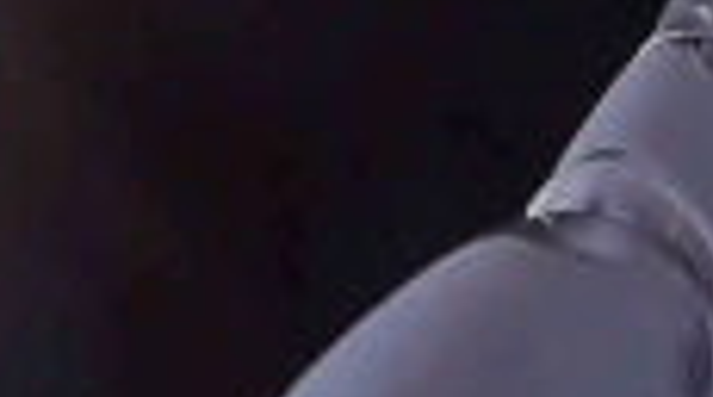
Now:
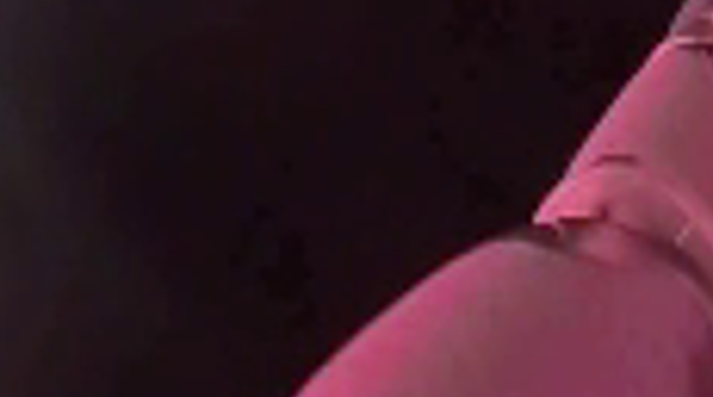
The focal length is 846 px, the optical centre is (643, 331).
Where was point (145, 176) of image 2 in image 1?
[172, 131]
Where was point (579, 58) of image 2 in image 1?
[604, 6]
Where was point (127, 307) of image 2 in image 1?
[155, 260]
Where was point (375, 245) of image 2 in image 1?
[403, 192]
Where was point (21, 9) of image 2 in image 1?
out of view
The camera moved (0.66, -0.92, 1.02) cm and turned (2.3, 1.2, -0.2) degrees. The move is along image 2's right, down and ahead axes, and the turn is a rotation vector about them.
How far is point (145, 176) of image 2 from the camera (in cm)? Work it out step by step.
Same point in image 1: (172, 131)
Lens distortion: too large to triangulate
Depth ~ 81.9 cm
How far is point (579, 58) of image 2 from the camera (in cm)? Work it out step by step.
Same point in image 1: (604, 6)
Lens distortion: too large to triangulate
Depth ~ 68.4 cm
